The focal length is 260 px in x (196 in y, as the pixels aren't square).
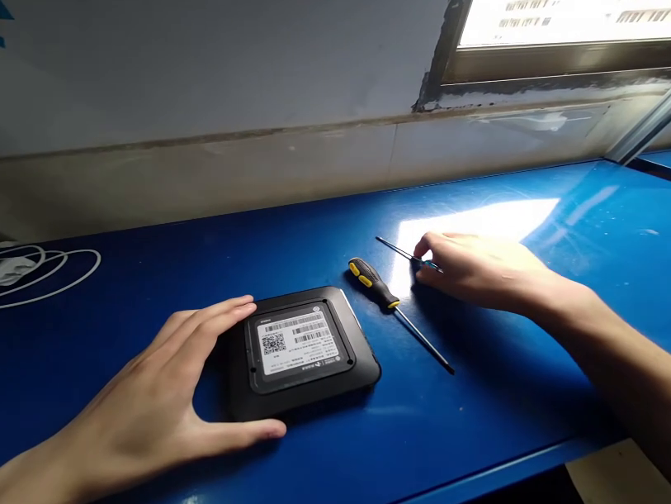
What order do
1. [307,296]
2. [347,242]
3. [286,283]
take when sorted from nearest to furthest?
[307,296] < [286,283] < [347,242]

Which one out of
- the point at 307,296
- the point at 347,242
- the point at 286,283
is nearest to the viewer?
the point at 307,296

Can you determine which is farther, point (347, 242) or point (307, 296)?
point (347, 242)

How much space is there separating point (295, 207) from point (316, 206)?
0.032m

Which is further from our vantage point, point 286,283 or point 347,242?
point 347,242

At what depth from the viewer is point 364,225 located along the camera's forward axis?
1.175ft

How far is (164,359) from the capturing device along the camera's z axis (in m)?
0.177

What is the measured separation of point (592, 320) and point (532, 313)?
1.14 inches

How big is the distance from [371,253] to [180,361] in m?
0.221

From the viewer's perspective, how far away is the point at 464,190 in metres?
0.426

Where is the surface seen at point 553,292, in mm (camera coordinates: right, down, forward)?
(143, 34, 179)

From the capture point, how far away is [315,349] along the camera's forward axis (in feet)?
0.700

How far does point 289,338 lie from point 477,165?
1.634ft

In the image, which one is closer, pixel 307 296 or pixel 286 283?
pixel 307 296

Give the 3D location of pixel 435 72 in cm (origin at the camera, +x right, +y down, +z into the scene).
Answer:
(13.4, -31.9, 32.4)

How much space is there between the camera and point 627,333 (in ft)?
0.559

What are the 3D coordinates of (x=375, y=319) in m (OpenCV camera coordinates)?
(0.037, 0.083, 0.253)

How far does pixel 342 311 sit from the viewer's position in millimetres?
239

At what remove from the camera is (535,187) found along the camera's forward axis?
433mm

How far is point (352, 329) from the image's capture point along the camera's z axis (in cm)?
22.6

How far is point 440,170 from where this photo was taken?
1.504ft

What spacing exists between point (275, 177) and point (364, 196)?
0.488ft

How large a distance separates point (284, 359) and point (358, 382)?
5.8cm
